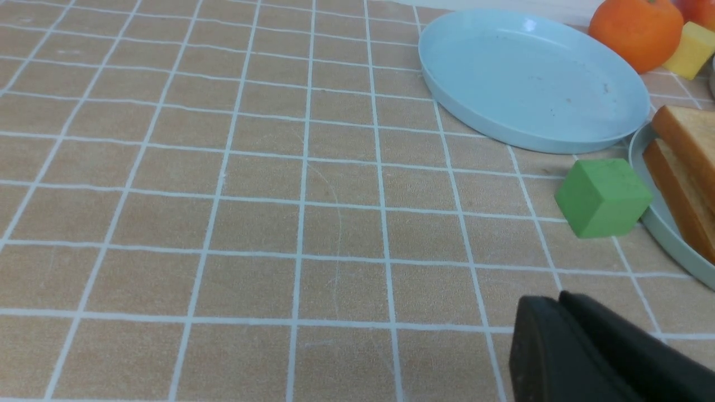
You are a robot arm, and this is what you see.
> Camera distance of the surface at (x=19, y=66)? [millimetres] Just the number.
343
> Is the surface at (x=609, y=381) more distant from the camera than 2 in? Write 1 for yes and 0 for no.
1
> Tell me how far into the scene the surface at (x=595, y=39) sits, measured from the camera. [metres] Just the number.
0.447
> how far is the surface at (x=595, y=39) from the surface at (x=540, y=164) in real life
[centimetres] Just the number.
17.2
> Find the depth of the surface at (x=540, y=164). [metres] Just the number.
0.351
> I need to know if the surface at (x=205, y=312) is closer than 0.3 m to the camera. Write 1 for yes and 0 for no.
1
